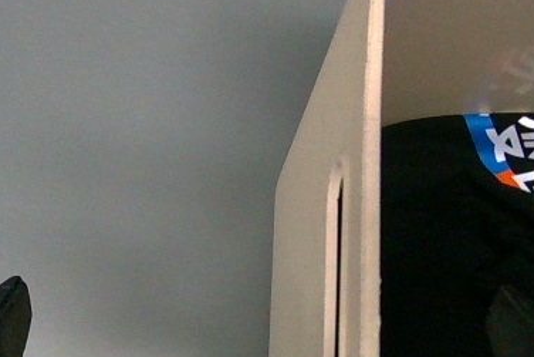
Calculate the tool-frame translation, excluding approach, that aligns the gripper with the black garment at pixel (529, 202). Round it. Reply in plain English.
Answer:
You'd move 16 centimeters to the right and 8 centimeters down.
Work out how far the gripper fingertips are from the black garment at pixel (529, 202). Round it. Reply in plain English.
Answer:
Distance from the fingertips to the black garment at pixel (529, 202): 24 centimeters.
